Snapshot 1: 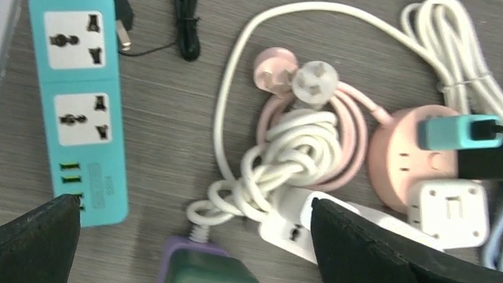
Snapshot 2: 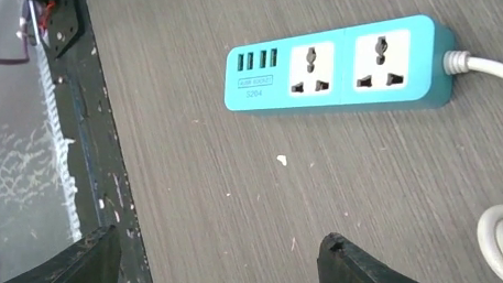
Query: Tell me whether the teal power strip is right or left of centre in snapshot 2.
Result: Right.
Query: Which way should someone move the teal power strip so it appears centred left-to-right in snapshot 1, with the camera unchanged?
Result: Right.
